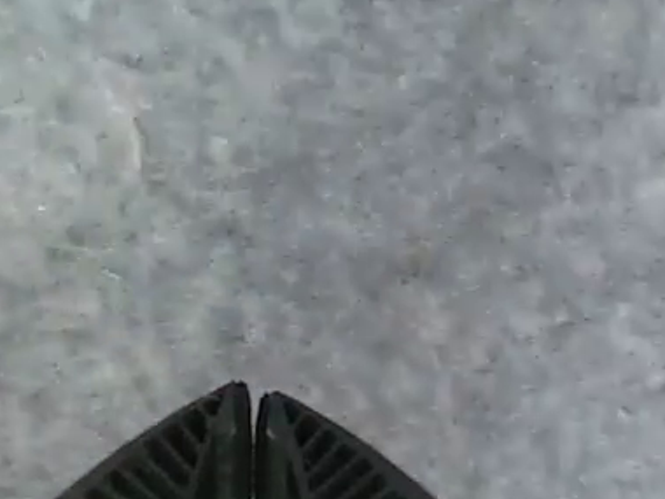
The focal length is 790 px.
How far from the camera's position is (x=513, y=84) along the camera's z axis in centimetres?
15.8

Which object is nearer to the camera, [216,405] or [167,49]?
[216,405]

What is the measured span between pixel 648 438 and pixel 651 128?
63 mm

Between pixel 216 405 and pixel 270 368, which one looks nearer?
pixel 216 405

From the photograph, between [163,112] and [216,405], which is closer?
[216,405]

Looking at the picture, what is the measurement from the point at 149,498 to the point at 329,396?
60 millimetres

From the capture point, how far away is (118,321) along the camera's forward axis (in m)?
0.15

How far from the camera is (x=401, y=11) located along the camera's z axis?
15.5 centimetres

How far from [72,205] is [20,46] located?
3.1cm

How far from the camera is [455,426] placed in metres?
0.16

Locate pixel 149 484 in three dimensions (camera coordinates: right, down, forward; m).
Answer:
(-0.025, 0.032, 0.106)

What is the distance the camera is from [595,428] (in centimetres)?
16.2

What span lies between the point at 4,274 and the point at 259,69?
0.06m

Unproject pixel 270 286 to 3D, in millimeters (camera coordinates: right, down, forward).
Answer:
(-12, 7, 154)

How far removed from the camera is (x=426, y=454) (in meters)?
0.16

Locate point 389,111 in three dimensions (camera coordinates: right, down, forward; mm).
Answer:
(11, -27, 156)

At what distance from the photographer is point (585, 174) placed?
0.16 meters

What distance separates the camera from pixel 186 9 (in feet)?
0.49

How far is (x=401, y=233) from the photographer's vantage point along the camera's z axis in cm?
15.7

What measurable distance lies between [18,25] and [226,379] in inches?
3.02
